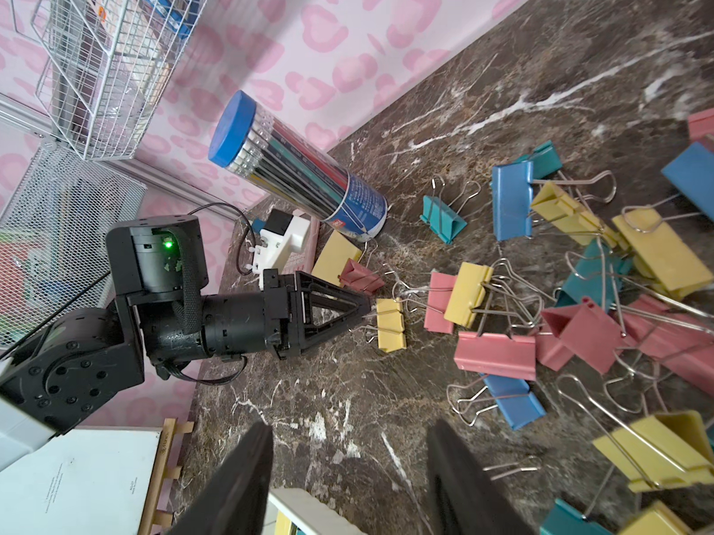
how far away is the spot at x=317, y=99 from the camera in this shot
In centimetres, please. 51.0
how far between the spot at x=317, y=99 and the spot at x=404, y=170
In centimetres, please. 23.2
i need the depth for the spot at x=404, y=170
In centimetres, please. 39.0
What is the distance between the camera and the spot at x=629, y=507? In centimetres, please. 17.4
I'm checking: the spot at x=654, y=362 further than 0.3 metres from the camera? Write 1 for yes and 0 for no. 0
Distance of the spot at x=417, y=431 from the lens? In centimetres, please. 27.4
